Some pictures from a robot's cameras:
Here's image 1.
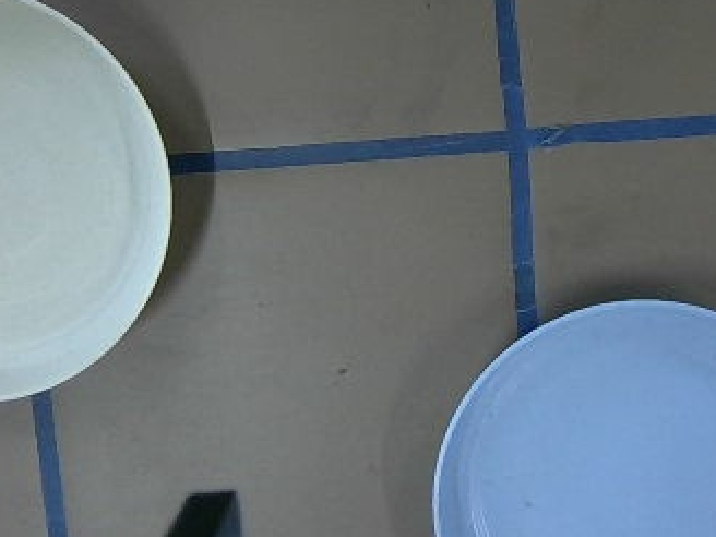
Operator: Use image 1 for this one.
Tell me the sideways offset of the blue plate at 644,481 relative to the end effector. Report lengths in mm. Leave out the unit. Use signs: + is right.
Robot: 75
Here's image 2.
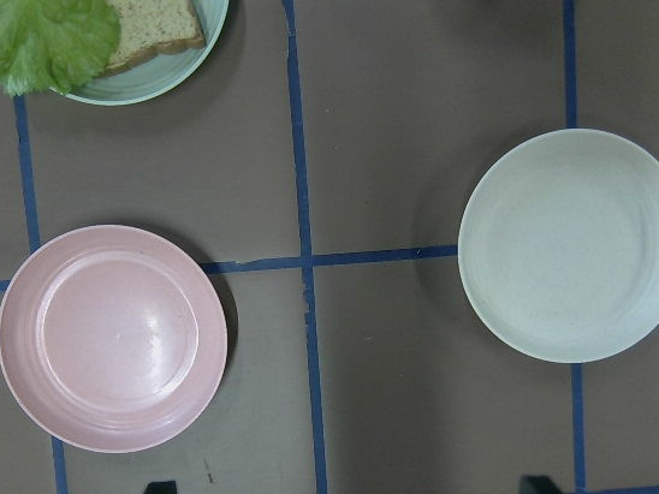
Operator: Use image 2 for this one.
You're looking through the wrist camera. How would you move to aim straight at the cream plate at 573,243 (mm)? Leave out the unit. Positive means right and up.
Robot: [233, 63]
